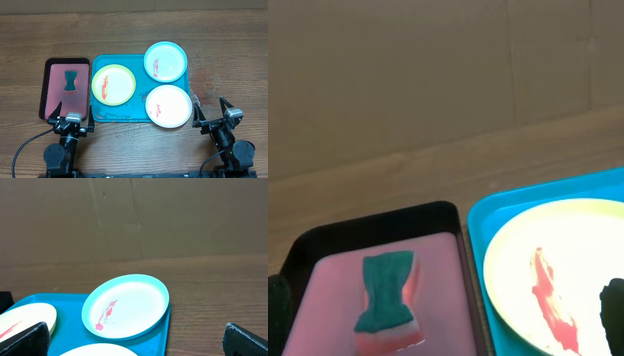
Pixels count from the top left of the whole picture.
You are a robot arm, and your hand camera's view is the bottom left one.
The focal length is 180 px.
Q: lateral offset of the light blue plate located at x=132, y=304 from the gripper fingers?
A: left: 0.009 metres
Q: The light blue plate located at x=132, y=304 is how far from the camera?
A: about 0.401 metres
